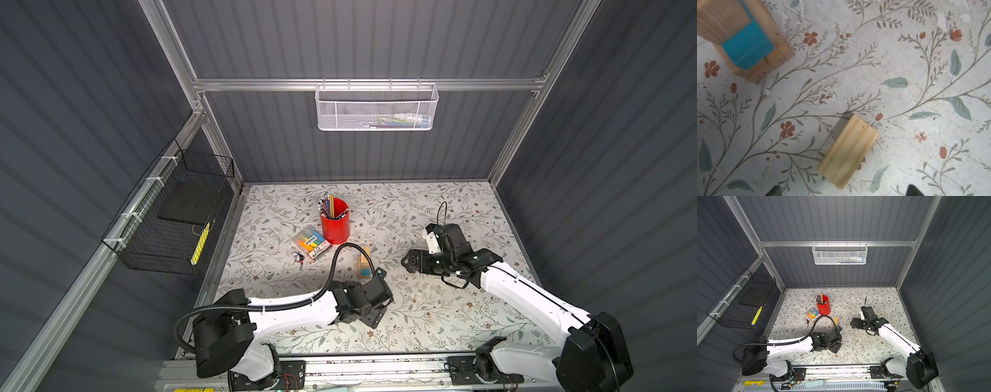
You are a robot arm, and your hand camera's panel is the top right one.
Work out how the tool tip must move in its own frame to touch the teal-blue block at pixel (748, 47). 6.7 centimeters left, 7.5 centimeters up, 5.5 centimeters forward.
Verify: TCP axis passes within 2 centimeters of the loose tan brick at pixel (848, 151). Yes.
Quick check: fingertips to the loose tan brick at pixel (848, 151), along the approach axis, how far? 4.5 centimeters.
